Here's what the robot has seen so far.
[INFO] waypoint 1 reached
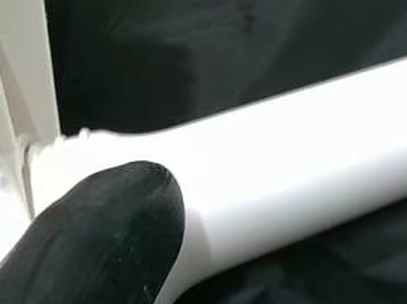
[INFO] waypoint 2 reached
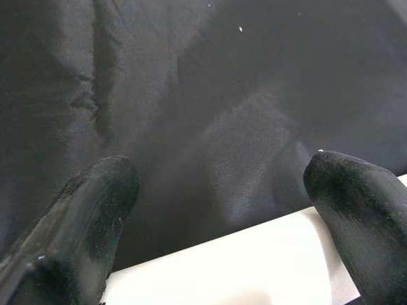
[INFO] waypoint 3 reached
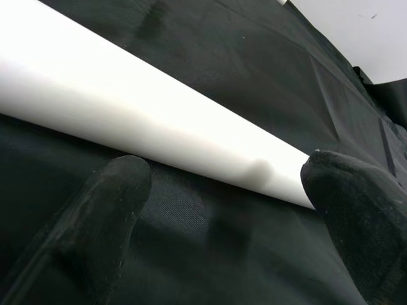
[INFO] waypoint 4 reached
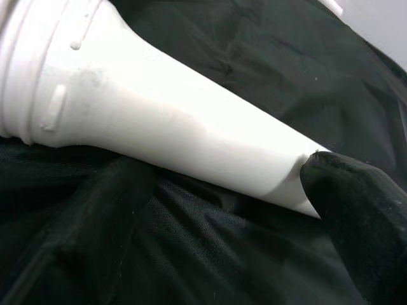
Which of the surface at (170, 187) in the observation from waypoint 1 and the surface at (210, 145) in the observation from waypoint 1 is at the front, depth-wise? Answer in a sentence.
For the surface at (170, 187) in the observation from waypoint 1 versus the surface at (210, 145) in the observation from waypoint 1, closer to the camera is the surface at (170, 187) in the observation from waypoint 1.

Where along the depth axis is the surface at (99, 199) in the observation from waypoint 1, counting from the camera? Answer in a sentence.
The distance from the camera to the surface at (99, 199) in the observation from waypoint 1 is 81 millimetres.

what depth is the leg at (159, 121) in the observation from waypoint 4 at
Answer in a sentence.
From the lens, the leg at (159, 121) in the observation from waypoint 4 is about 76 millimetres away.

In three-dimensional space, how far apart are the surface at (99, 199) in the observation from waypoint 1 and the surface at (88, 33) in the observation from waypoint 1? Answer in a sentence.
The surface at (99, 199) in the observation from waypoint 1 and the surface at (88, 33) in the observation from waypoint 1 sit about 186 millimetres from each other.

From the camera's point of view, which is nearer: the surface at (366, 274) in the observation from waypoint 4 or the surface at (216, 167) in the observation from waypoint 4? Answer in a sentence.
Measured from the camera, the closer of the surface at (366, 274) in the observation from waypoint 4 and the surface at (216, 167) in the observation from waypoint 4 is the surface at (366, 274) in the observation from waypoint 4.

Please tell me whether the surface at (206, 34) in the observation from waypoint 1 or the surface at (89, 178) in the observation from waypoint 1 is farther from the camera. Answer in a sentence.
Ranking the surface at (206, 34) in the observation from waypoint 1 and the surface at (89, 178) in the observation from waypoint 1 by depth, the farther comes out as the surface at (206, 34) in the observation from waypoint 1.

